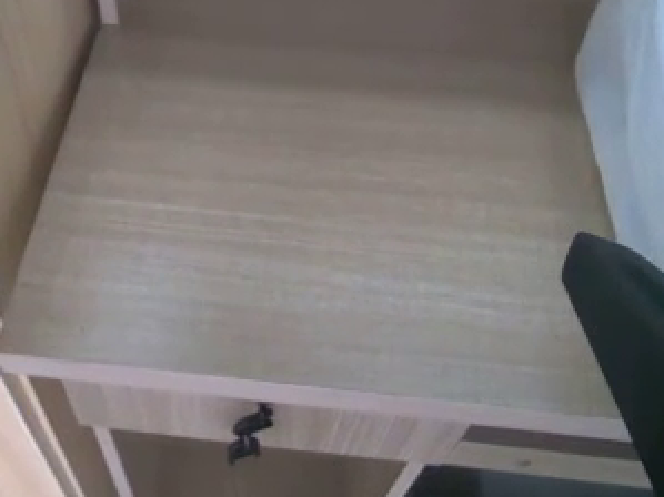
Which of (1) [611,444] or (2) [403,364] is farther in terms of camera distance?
(1) [611,444]

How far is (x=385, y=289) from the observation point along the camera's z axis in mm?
484

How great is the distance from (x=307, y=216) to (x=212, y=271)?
0.080 metres

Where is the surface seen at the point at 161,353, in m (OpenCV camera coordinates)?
(-0.103, 0.064, 0.431)

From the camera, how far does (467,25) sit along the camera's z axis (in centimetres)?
65.9

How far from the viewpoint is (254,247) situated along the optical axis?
48.8cm

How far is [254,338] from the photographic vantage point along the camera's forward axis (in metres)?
0.448

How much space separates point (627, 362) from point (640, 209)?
374mm

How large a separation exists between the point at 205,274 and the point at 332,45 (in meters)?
0.250

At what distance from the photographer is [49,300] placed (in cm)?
44.1

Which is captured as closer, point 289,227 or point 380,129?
point 289,227

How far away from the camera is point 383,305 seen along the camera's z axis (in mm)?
477

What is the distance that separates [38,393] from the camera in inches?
22.55

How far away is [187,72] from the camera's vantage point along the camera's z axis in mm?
581

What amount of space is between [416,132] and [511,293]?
0.148 m

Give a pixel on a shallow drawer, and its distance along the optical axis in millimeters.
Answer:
(249,427), 470 millimeters

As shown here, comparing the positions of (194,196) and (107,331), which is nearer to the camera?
(107,331)

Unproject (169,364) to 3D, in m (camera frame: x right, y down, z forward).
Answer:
(-0.097, 0.070, 0.426)
